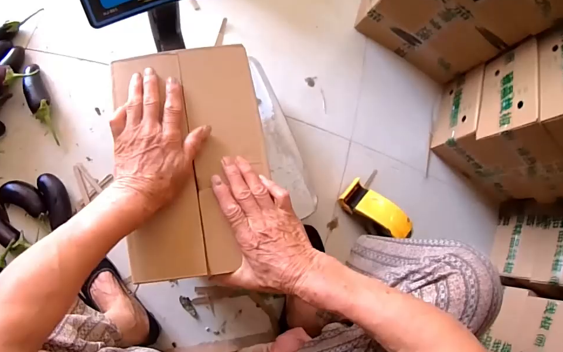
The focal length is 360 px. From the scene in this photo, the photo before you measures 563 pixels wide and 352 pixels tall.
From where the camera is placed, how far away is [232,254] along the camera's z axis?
41.6cm

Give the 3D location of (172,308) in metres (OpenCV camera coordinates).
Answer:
(-0.213, 0.270, 0.669)

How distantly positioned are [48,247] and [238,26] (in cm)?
68.5

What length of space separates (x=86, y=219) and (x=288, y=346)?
40.0 centimetres

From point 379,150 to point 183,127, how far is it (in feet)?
1.788

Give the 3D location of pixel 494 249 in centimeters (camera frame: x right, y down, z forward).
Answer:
(64.5, 18.8, 91.1)

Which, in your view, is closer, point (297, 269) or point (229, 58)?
point (297, 269)

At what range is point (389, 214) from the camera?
2.313 feet

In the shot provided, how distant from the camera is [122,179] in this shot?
0.364 metres

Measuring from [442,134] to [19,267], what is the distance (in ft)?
2.949

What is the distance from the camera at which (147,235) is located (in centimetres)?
39.9

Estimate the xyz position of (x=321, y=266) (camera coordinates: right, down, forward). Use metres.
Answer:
(0.047, 0.098, 0.390)

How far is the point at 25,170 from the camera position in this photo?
2.023ft

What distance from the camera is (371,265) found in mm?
553

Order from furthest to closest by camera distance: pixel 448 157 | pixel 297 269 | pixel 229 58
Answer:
pixel 448 157
pixel 229 58
pixel 297 269

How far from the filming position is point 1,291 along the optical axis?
205mm

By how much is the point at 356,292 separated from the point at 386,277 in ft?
0.459

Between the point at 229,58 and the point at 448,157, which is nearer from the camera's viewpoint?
the point at 229,58

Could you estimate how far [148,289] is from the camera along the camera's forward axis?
661 mm

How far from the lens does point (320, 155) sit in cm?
79.2

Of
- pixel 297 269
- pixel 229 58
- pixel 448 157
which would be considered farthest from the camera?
pixel 448 157

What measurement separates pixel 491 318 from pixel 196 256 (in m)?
0.365
